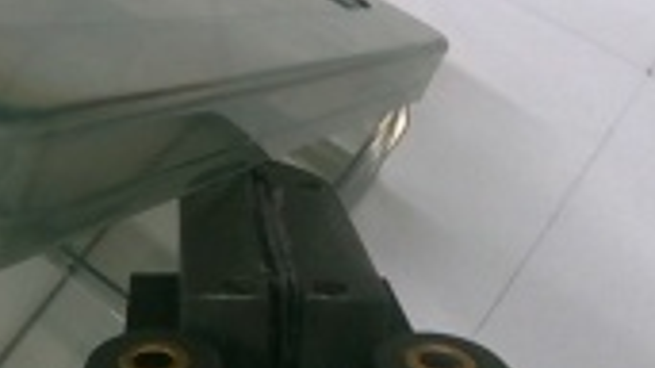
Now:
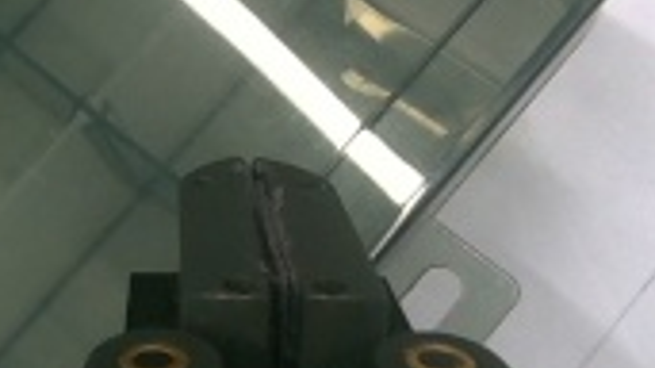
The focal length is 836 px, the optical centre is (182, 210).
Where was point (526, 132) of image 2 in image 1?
[383, 200]
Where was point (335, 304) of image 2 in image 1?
on the gripper
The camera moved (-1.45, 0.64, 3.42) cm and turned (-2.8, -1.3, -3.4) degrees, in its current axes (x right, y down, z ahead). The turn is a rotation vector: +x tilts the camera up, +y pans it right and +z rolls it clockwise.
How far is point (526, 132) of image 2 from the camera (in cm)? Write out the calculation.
Match in image 1: (383, 200)
Lens distortion: small
With the camera's turn undone = (383, 200) rotated by (2.8, 1.3, 3.4) degrees = (405, 172)
Disparity in x = 405 - 526 = -121 px
Pixels from centre = 405 - 182 = 223 px
Depth = (focal length · move right - pixels from centre · move ahead) / disparity = (836 · (-1.45) - 223 · 3.42) / (-121) = (-1212.2 - 762.66) / (-121) = -1974.86 / (-121) = 16.3 cm
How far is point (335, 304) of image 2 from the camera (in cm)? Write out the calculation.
Match in image 1: it moves with the camera, so can't triangulate
Estimated depth ≈ 7.9 cm
